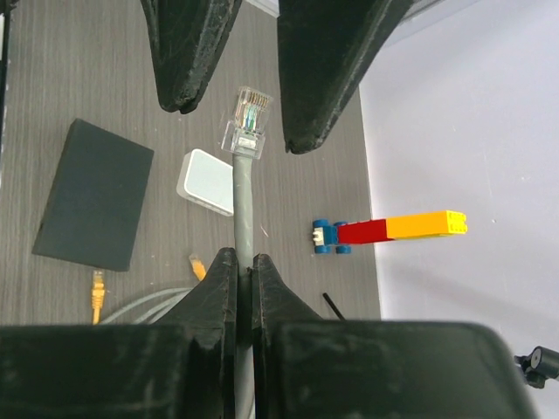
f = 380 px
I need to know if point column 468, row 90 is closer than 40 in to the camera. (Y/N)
Y
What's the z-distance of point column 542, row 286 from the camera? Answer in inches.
26.1 in
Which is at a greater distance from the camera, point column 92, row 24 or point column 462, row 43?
point column 462, row 43
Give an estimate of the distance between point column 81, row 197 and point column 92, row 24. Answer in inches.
9.3 in
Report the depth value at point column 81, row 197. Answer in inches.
16.1 in
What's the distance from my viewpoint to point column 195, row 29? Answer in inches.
3.6 in
